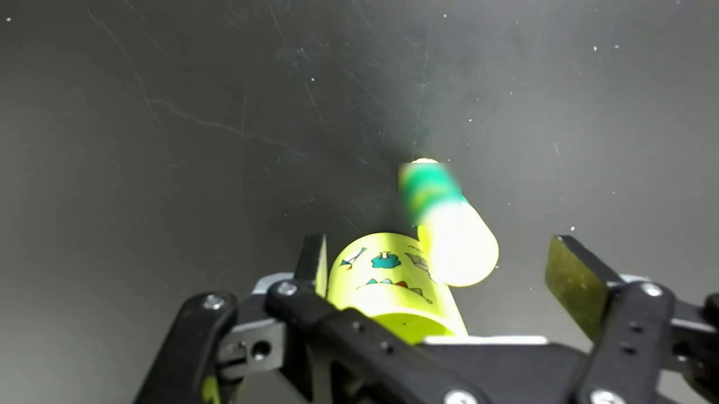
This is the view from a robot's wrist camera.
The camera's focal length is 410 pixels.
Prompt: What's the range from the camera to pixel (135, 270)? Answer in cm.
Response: Roughly 30.4 cm.

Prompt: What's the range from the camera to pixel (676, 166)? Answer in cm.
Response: Roughly 27.7 cm.

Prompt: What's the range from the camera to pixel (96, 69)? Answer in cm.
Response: Roughly 25.5 cm.

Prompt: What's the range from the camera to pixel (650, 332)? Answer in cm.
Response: Roughly 9.1 cm.

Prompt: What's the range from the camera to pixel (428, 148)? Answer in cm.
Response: Roughly 27.2 cm.

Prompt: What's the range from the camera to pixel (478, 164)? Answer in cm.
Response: Roughly 27.6 cm.

